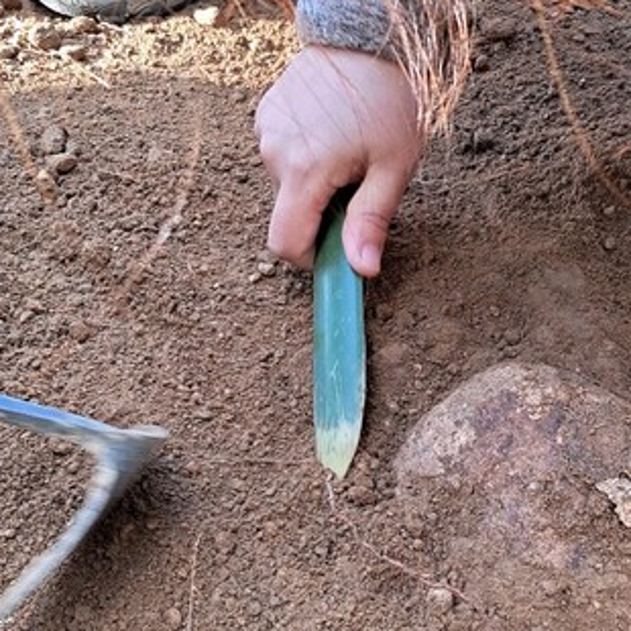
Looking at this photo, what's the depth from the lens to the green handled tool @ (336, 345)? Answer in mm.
Its depth is about 808 millimeters.
